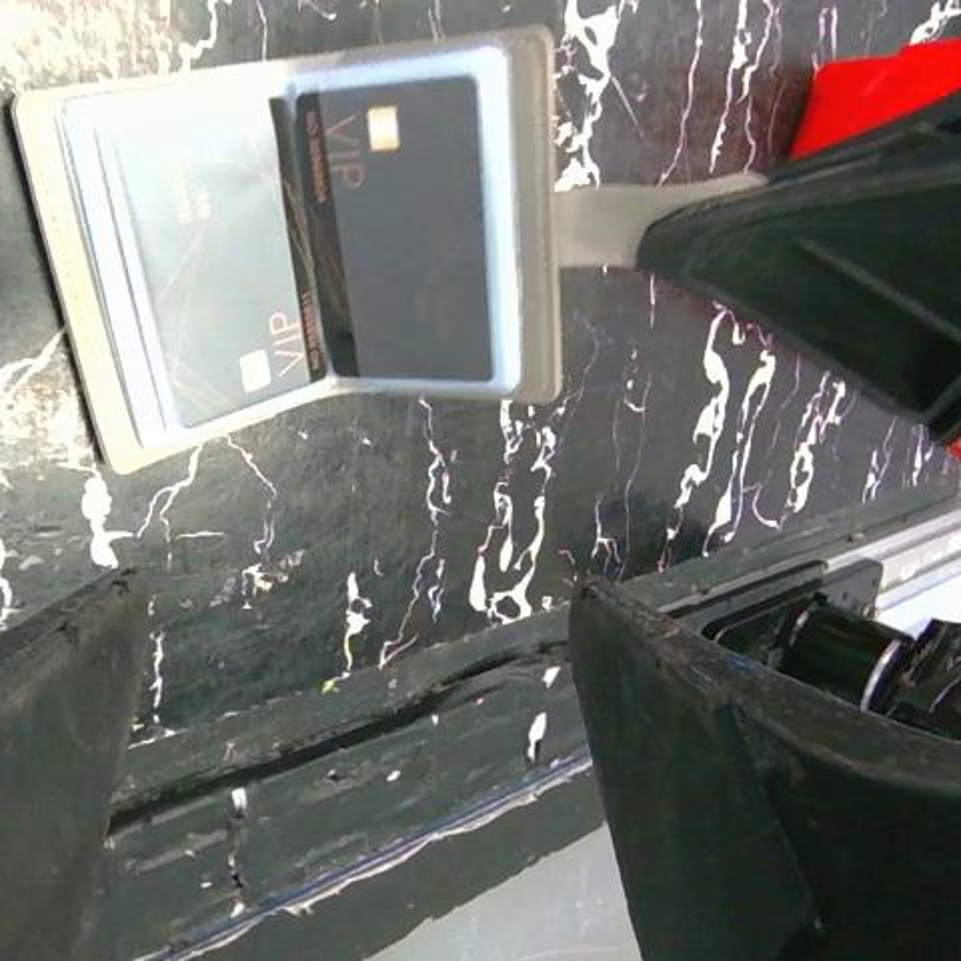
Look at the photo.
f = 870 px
The axial distance from the jaws to the gold chip seen at (387, 131) is 14 cm.
